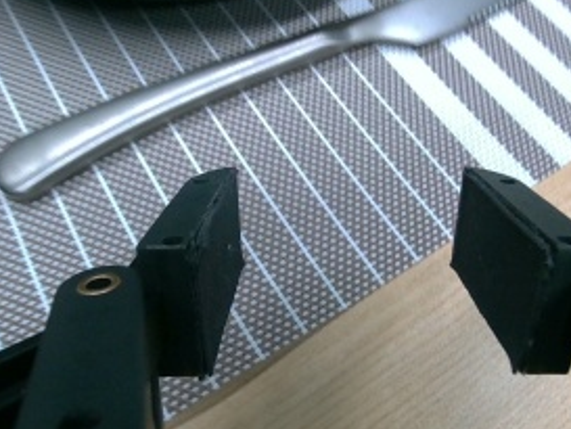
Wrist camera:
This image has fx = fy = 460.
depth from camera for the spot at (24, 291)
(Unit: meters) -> 0.123 meters
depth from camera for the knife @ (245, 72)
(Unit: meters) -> 0.147 meters
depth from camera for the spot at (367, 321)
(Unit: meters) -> 0.121 meters
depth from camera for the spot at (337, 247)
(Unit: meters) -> 0.129 meters
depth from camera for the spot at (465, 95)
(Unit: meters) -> 0.152 meters
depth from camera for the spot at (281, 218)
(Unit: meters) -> 0.132 meters
